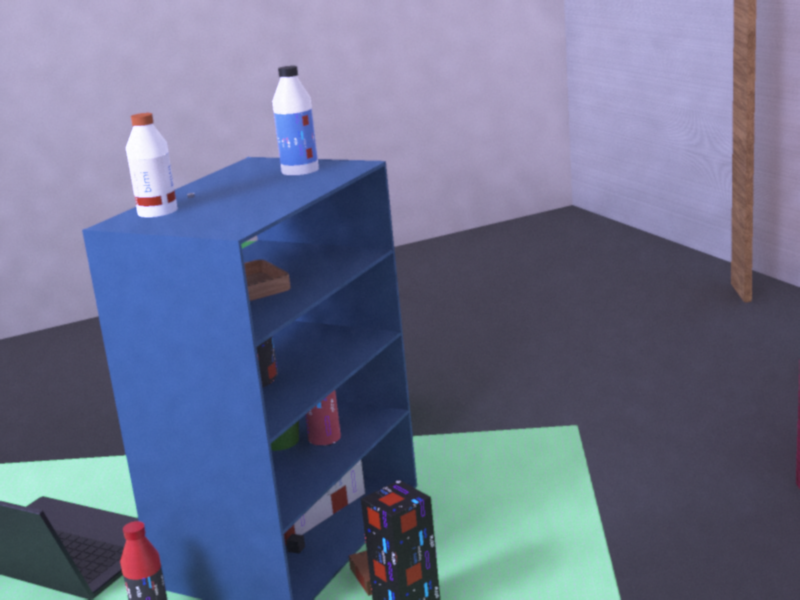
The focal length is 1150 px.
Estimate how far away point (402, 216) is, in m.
5.763
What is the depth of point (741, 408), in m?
3.800
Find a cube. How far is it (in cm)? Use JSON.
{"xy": [295, 543], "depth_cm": 185.0}
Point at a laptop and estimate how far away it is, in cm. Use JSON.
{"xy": [46, 553], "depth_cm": 175.4}
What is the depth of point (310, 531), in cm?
191.5
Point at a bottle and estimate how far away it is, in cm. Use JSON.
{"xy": [150, 168], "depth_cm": 162.0}
